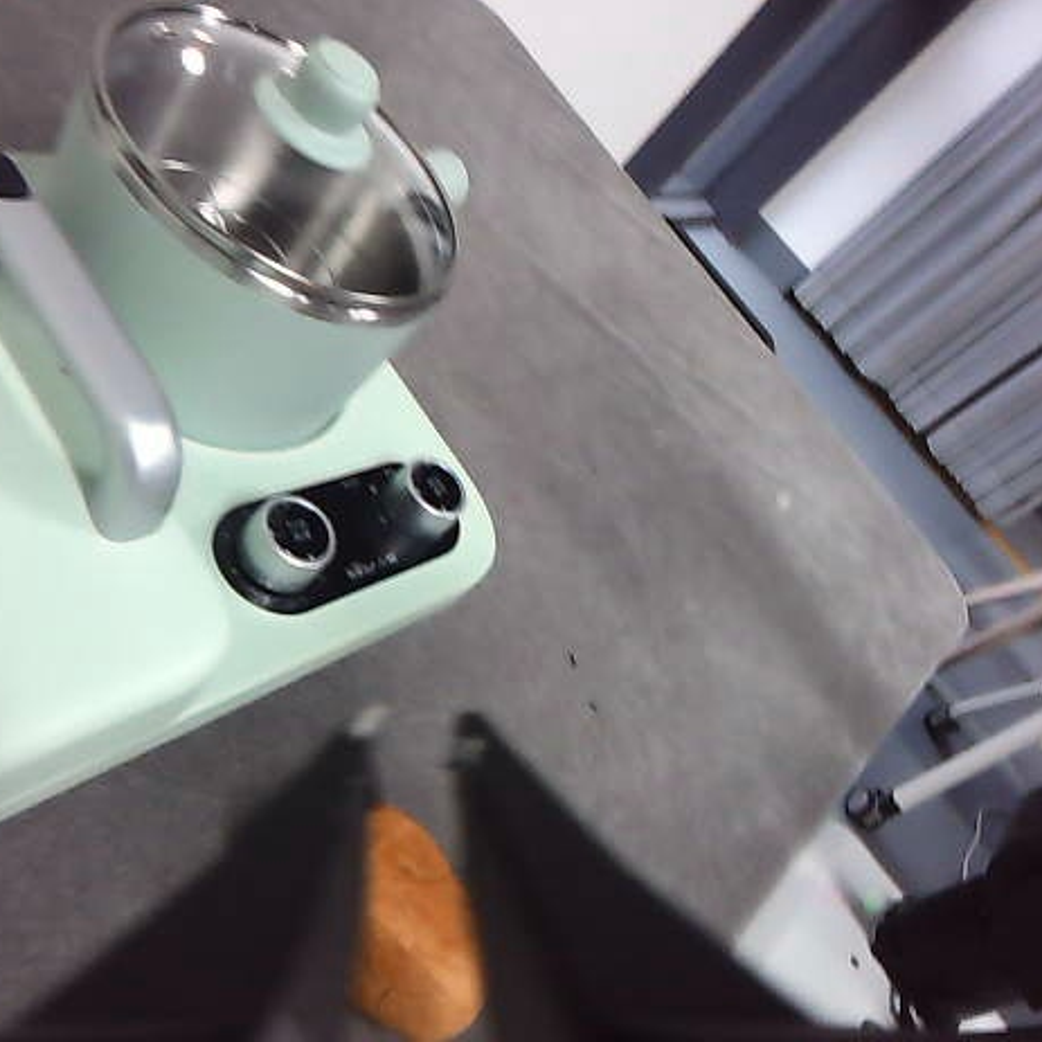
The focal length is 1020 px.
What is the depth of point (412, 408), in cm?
50.0
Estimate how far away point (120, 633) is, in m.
0.301
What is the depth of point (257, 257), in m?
0.344
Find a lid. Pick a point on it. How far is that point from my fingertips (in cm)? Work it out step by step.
Where the fingertips would meet: at (423, 748), depth ≈ 12.3 cm
Lid: at (255, 140), depth ≈ 38.2 cm
Ahead = object depth - fingertip depth = 38.2 - 12.3 = 25.9 cm
Right of the fingertips ≈ -6.1 cm
Down from the fingertips ≈ -16.5 cm
Total distance = sqrt(ahead^2 + right^2 + down^2) = sqrt(25.9^2 + (-6.1)^2 + (-16.5)^2) = 31.3 cm
